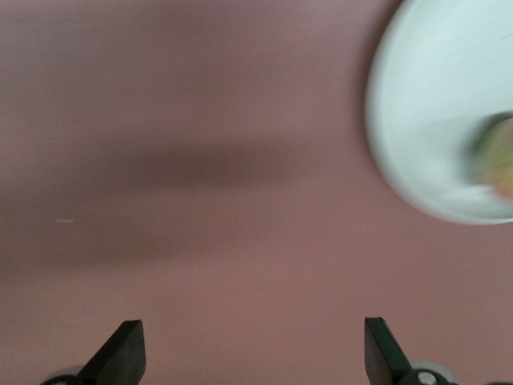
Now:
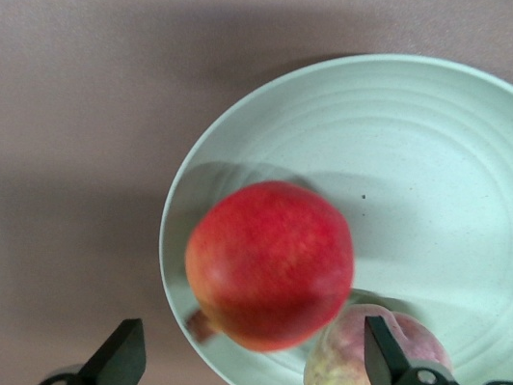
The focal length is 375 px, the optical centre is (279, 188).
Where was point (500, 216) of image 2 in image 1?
out of view
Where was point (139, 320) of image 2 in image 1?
on the gripper
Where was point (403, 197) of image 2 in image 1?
out of view
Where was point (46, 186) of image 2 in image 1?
[261, 89]
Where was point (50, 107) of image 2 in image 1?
[265, 18]
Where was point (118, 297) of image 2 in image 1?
[319, 172]
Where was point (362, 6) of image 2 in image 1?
out of view
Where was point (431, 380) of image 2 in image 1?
on the gripper
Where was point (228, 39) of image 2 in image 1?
out of view
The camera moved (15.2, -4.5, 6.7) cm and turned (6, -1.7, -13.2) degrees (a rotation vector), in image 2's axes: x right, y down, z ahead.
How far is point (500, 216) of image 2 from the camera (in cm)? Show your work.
Same point in image 1: out of view, so can't triangulate
Estimated depth ≈ 19.3 cm
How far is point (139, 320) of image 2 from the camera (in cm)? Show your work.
Same point in image 1: it moves with the camera, so can't triangulate
Estimated depth ≈ 14.7 cm
